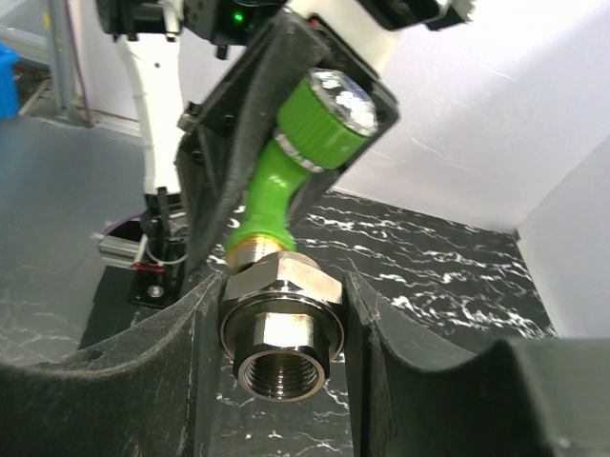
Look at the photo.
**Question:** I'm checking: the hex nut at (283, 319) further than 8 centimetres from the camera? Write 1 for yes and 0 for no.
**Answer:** 1

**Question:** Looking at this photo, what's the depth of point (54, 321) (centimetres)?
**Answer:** Around 53 centimetres.

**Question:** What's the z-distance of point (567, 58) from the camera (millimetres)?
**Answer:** About 717 millimetres from the camera.

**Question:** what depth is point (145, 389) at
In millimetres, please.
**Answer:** Looks like 70 millimetres.

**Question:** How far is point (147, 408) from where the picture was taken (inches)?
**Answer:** About 3 inches from the camera.

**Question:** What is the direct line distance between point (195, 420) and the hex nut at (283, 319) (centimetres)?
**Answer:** Estimated: 3 centimetres.

